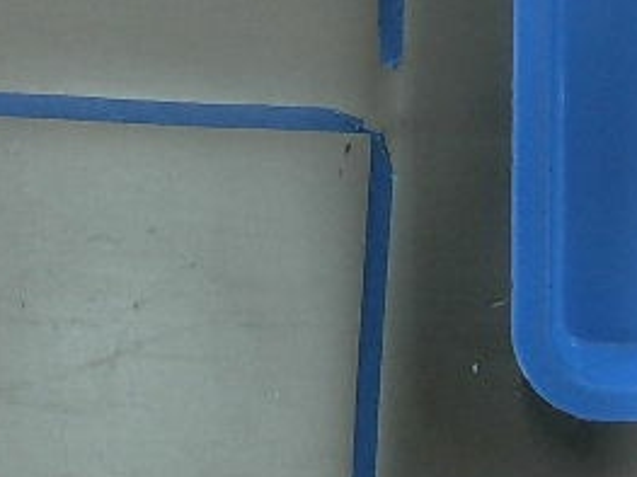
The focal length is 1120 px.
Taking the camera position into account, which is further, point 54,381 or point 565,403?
point 54,381

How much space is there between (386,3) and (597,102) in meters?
0.096

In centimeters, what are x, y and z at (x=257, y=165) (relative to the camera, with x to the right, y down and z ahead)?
(-2.6, -3.1, 47.4)

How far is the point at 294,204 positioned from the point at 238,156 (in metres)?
0.031

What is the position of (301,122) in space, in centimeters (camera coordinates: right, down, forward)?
(-0.7, -4.9, 47.1)

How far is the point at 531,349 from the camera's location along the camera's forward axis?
0.450 meters

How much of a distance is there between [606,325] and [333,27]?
0.170 meters

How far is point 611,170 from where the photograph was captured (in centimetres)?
46.8

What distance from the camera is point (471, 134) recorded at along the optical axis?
0.470m

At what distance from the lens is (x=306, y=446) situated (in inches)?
19.36

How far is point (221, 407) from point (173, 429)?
0.077ft

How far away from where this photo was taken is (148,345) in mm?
487

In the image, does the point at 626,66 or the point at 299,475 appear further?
the point at 299,475

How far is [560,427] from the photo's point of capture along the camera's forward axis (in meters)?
0.487

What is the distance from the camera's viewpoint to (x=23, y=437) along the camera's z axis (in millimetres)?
495

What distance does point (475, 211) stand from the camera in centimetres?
47.4

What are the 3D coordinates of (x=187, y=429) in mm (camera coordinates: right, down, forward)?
(-57, 83, 492)

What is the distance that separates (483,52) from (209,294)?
6.08 inches

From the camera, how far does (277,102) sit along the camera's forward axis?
1.543 ft

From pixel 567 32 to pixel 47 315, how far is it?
251 millimetres
